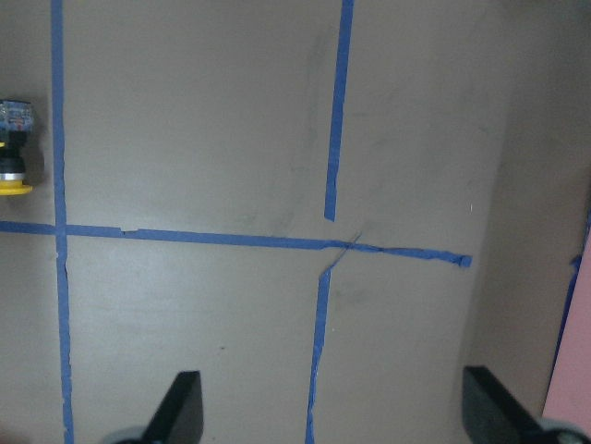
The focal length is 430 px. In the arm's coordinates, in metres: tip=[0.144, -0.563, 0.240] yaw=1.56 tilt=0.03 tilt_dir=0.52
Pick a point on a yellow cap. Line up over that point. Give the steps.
Yellow cap: pixel (9, 187)
Where the gripper would land: (308, 251)
Offset right in the picture ~ -0.249 m
Offset up in the picture ~ 0.067 m
Picture right, in the arm's axes = (cos(yaw), sin(yaw)) = (cos(1.56), sin(1.56)) = (0.011, 1.000)
Picture up, in the arm's axes = (-sin(yaw), cos(yaw)) = (-1.000, 0.011)
Move = offset right * picture right + offset up * picture up = -0.249 * (0.011, 1.000) + 0.067 * (-1.000, 0.011) = (-0.070, -0.248) m
Target = tip + move = (0.144, -0.563) + (-0.070, -0.248) = (0.074, -0.811) m
Length of the move = sqrt((-0.070)**2 + (-0.248)**2) = 0.258 m
Already lined up (within 0.02 m)? 0.258 >= 0.02, so no
